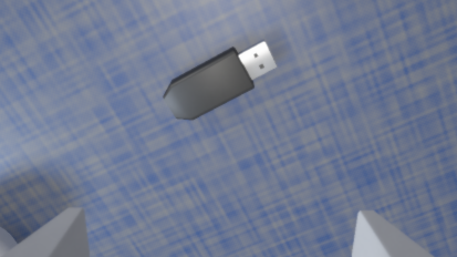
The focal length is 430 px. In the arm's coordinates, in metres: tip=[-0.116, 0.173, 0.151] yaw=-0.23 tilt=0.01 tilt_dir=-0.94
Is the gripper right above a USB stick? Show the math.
USB stick: at (217, 81)
Spot straight below the gripper: (221, 120)
Gap right in the image ≈ -0.002 m
Gap up in the image ≈ 0.020 m
Image right, in the arm's axes = (cos(yaw), sin(yaw)) = (cos(-0.23), sin(-0.23)) = (0.974, -0.228)
Image up, in the arm's axes = (-sin(yaw), cos(yaw)) = (0.228, 0.974)
Move = gap right · image right + gap up · image up = -0.002 · (0.974, -0.228) + 0.020 · (0.228, 0.974) = (0.003, 0.020) m
Goal = tip + move = (-0.116, 0.173) + (0.003, 0.020) = (-0.113, 0.193) m
Distance to move = √(0.003² + 0.020²) = 0.02022 m
Lined up (within 0.02 m)? 0.02022 ≥ 0.02, so no
